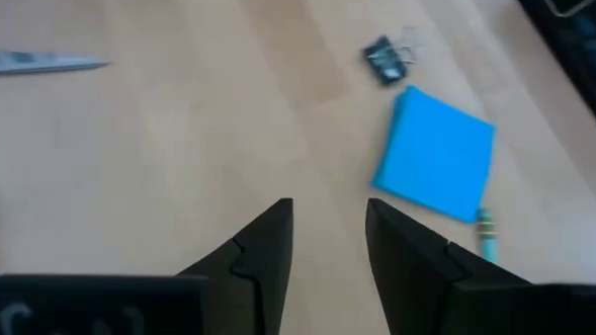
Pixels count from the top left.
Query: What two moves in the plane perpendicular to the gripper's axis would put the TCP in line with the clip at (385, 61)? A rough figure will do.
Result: right by 5 cm, then up by 4 cm
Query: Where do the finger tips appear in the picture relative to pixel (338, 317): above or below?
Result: above
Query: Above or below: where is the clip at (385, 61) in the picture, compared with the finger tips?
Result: above
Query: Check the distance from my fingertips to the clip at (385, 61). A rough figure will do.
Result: about 17 cm
